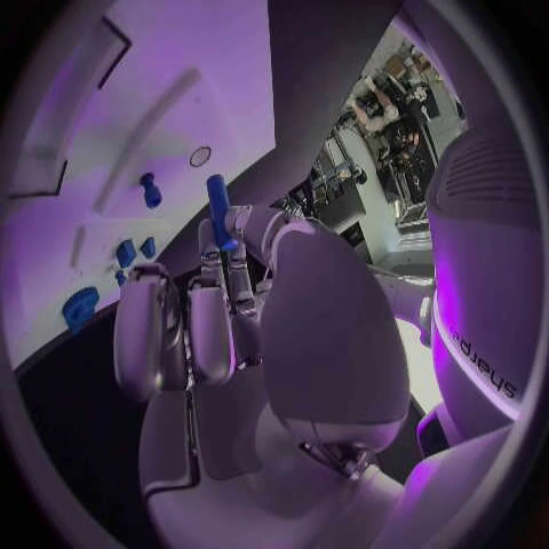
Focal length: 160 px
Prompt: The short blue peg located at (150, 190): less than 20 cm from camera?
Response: yep

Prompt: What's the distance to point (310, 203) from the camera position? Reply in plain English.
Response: About 75.9 cm.

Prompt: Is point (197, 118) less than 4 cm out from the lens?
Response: nope

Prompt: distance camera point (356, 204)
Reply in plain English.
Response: 122.6 cm from the camera.

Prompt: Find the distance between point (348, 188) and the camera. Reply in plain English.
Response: 122.5 cm.

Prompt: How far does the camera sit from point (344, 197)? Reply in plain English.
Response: That's 125.5 cm.

